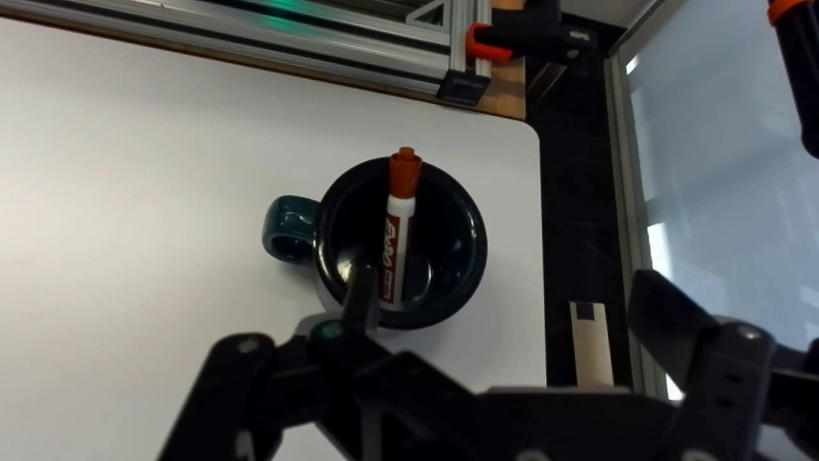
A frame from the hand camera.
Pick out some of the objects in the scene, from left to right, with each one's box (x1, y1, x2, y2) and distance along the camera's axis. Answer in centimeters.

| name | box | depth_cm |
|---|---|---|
| dark green mug | [262, 158, 488, 330] | 31.2 |
| black orange clamp | [466, 1, 598, 65] | 37.9 |

